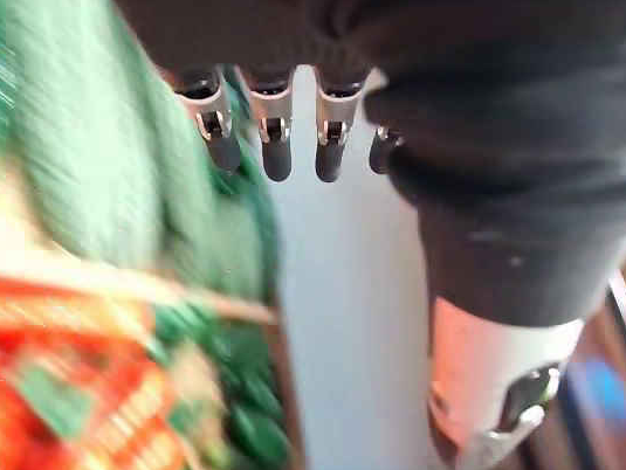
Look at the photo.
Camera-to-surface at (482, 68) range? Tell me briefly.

Around 1.9 inches.

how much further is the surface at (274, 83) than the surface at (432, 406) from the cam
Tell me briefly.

Just about 1.8 inches.

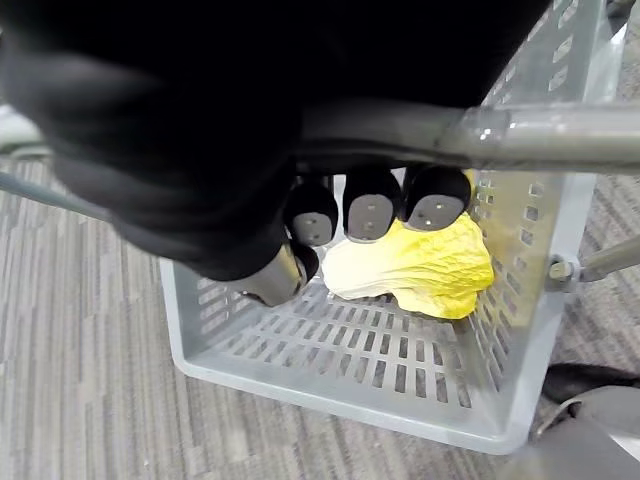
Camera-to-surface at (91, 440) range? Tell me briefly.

Around 29.0 inches.

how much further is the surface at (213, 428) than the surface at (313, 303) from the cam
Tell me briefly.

Just about 11.3 inches.

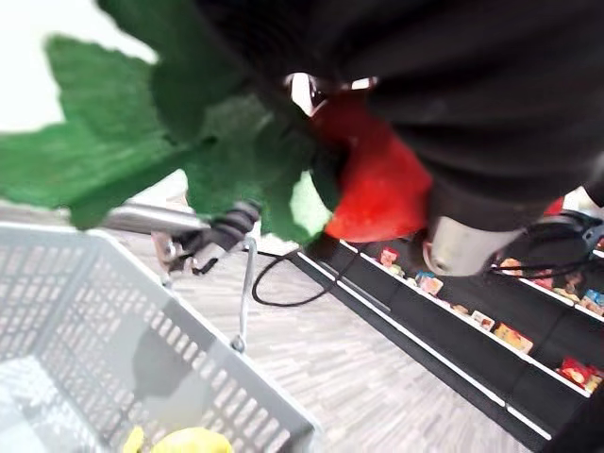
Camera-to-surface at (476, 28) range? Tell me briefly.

Around 2.6 inches.

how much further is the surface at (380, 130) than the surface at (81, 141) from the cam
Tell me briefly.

Just about 1.2 inches.

